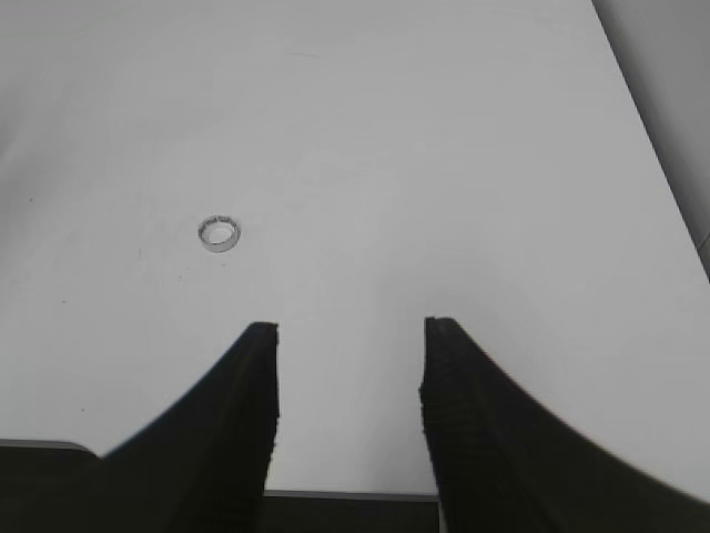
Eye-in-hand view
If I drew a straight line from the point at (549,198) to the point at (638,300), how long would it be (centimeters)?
10.7 centimeters.
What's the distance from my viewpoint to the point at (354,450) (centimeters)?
33.5 centimeters.
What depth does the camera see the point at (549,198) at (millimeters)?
453 millimeters.
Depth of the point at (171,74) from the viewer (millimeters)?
568 millimeters.
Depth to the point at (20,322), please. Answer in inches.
15.6 inches.
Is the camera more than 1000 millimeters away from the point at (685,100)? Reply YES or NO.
NO.
